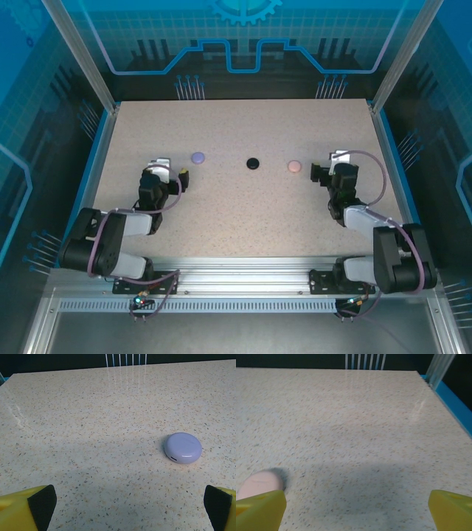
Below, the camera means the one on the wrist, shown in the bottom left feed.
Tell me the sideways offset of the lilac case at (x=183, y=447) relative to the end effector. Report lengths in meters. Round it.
Right 0.07 meters
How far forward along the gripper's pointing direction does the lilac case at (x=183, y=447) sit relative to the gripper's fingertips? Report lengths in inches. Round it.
4 inches
